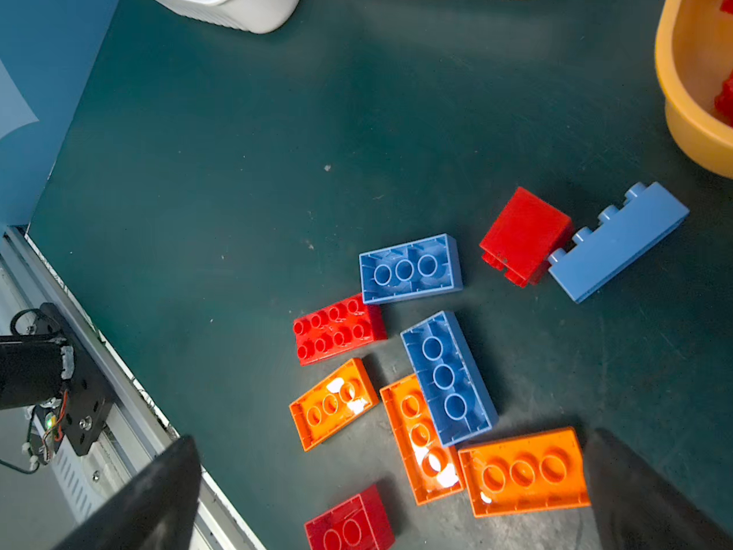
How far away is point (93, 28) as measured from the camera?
56.1 cm

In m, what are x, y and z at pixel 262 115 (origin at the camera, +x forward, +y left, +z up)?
(0.371, 0.100, 0.146)

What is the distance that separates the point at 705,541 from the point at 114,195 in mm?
571

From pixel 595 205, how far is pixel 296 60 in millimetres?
286

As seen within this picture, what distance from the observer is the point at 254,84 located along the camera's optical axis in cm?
38.3

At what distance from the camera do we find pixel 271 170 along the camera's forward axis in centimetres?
35.5

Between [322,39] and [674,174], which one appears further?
[322,39]

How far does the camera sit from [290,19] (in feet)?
1.22

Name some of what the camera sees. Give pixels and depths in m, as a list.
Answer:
- blue brick (618, 239): 0.188 m
- red brick (522, 237): 0.212 m

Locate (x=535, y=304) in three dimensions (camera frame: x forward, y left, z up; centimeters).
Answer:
(23.1, -10.1, -1.6)

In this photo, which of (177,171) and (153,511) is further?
(177,171)

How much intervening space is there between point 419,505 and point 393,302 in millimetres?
120

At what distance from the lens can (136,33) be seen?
51.9 centimetres

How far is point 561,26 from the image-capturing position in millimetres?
241

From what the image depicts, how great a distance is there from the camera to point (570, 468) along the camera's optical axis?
0.676ft

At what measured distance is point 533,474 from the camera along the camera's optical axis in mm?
211

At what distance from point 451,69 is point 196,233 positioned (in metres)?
0.28
